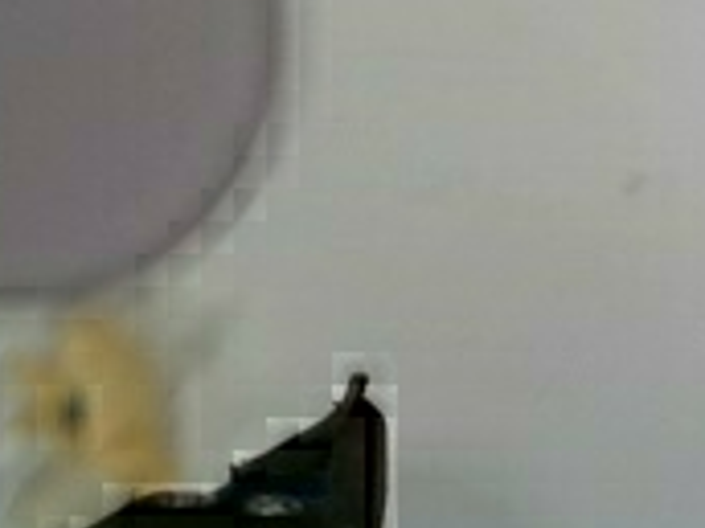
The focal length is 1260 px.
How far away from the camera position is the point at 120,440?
0.573m

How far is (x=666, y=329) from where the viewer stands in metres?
0.575

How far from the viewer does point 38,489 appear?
0.575 metres

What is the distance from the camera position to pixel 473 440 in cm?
57.8

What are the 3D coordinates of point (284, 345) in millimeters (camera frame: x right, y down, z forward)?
(-31, 37, 581)

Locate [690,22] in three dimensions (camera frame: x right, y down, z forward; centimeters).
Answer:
(15.6, -11.2, 57.3)

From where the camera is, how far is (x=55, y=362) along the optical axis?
0.569 m

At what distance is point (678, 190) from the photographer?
576 millimetres

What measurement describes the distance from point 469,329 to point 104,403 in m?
0.166

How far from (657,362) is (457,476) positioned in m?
0.106

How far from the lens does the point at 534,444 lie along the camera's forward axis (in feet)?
1.894

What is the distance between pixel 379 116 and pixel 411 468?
0.527 feet

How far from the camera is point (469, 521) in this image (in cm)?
57.7

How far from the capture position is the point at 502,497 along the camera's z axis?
577 millimetres

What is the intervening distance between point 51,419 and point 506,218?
22.1 centimetres

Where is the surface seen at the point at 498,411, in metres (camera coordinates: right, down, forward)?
(0.067, 0.068, 0.578)
